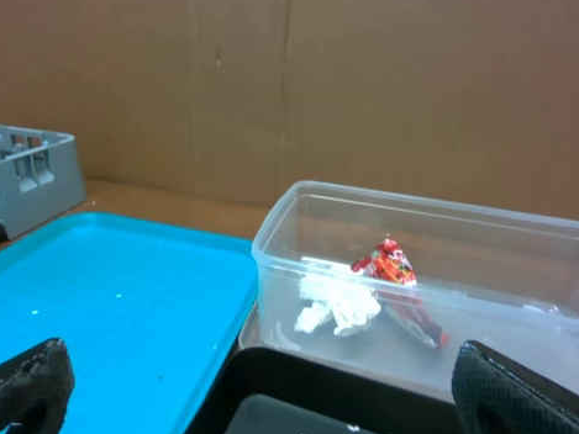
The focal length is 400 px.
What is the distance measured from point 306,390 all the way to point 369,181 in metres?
0.368

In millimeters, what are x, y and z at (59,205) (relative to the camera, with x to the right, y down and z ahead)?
(-343, -17, 572)

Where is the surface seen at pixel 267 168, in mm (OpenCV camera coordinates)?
(-36, -77, 633)

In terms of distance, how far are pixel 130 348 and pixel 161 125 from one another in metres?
0.412

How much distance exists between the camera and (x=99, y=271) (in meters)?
0.440

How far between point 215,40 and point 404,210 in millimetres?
360

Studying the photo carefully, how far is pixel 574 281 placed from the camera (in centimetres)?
42.4

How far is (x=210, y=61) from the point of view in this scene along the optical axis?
22.93 inches

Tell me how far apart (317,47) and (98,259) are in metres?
0.395

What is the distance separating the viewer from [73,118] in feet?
2.259

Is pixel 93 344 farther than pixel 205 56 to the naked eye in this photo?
No

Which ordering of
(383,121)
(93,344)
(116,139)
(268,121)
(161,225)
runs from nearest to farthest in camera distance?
1. (93,344)
2. (161,225)
3. (383,121)
4. (268,121)
5. (116,139)

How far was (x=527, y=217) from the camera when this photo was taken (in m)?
0.429

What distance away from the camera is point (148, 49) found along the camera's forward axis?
1.963ft

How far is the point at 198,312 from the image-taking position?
39.4 centimetres

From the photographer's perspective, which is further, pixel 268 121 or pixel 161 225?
pixel 268 121

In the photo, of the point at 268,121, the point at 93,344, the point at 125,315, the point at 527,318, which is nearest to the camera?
the point at 527,318

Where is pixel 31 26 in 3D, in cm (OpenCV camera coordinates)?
(-43.4, -32.1, 63.5)

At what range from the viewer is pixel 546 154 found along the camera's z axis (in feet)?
1.740

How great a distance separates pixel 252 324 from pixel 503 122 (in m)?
0.407

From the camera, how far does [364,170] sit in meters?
0.597

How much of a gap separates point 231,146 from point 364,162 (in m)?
0.207

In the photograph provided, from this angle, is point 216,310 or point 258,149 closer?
point 216,310
